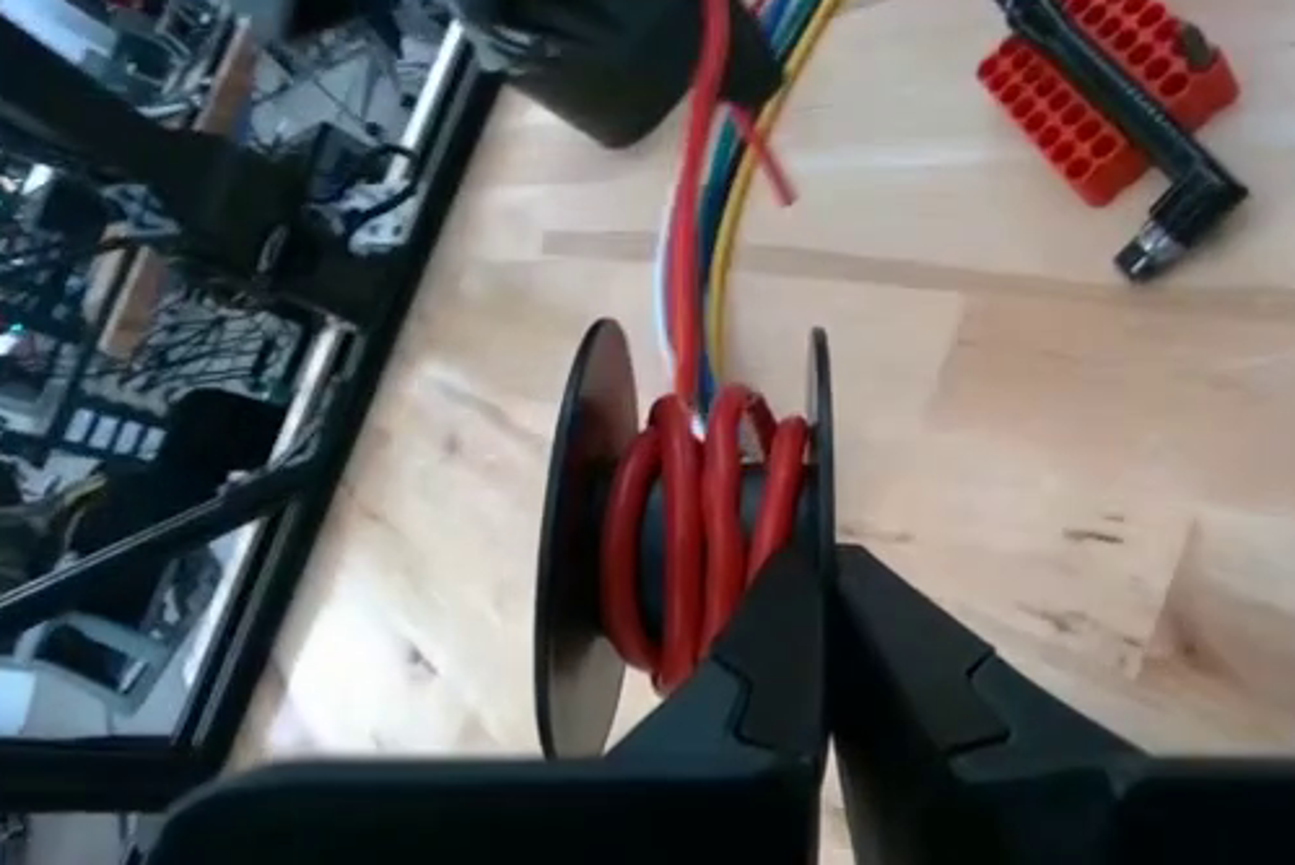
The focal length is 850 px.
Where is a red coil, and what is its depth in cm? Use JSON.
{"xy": [707, 570], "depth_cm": 11.4}
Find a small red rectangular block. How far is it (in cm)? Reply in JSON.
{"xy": [1127, 37], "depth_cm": 22.8}
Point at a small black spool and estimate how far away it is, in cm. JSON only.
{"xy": [580, 666], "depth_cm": 11.4}
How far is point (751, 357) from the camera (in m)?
0.32
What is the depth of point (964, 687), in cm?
6.9
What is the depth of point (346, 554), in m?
0.54
